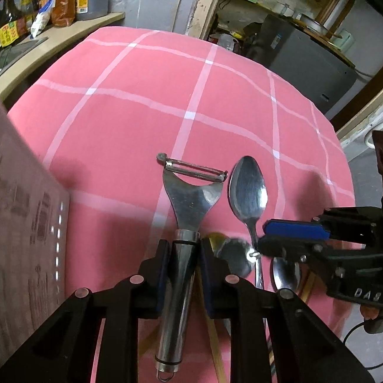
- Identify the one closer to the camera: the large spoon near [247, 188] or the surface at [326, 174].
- the large spoon near [247, 188]
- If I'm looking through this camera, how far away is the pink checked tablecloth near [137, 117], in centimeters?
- 14.8 centimeters
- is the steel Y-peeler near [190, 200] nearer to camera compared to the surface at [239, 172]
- yes
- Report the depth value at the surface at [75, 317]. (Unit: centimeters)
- 4.5 centimeters
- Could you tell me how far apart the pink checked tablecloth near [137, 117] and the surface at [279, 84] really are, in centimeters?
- 25.6 centimeters
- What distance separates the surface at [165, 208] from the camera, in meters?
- 0.131 meters
